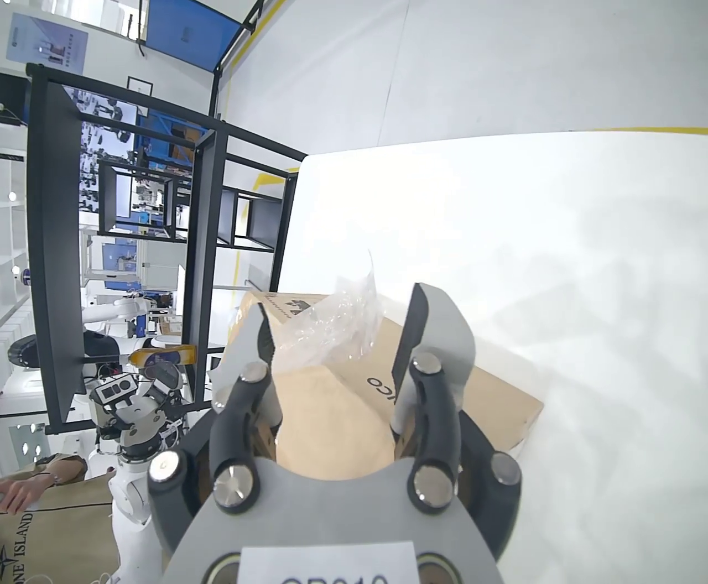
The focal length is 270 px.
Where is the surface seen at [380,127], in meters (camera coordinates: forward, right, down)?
(1.199, 0.167, -0.748)

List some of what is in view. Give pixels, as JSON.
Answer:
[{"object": "clear tape strip", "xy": [332, 323]}]

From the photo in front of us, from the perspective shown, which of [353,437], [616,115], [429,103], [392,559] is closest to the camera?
[392,559]

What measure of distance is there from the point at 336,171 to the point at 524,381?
431 mm

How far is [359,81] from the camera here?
1.330m

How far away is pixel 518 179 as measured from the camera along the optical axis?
0.781 feet

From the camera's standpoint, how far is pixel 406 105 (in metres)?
1.095

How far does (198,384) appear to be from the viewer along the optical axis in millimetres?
731

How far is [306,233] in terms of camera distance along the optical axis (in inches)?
22.71

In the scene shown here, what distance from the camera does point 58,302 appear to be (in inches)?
23.31

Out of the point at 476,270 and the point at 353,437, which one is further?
the point at 476,270

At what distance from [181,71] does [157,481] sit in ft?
12.898

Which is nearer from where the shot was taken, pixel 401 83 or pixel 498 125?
pixel 498 125

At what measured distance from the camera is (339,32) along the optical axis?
4.888 feet

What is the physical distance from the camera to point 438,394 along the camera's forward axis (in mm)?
75

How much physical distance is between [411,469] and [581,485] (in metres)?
0.245

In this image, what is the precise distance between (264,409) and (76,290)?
3.249 ft

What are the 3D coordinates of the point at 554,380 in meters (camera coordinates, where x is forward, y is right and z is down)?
(0.213, 0.174, 0.075)
